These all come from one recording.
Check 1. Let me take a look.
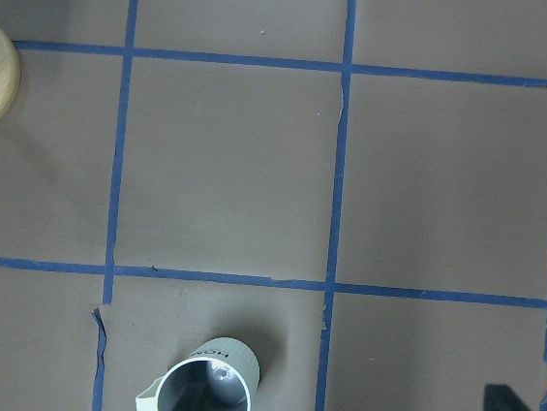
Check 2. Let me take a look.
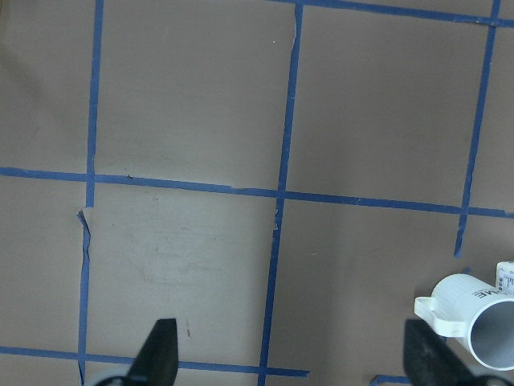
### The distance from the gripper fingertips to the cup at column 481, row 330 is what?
The gap is 42.2 cm.

